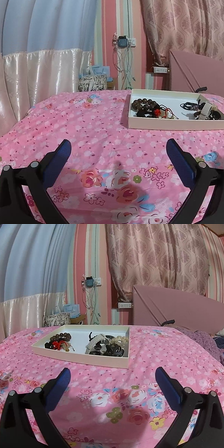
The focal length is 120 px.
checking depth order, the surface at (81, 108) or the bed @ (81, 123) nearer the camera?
The bed @ (81, 123).
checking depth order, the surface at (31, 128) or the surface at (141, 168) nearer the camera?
The surface at (141, 168).
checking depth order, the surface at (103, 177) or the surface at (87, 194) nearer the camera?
The surface at (87, 194).
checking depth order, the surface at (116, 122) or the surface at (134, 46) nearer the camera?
The surface at (116, 122).
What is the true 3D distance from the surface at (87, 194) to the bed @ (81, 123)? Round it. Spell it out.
Eight inches.
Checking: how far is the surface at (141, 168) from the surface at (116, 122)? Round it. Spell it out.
Six inches.
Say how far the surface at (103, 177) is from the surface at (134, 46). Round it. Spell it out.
Forty-five inches.
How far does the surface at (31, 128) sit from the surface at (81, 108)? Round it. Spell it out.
Seven inches.
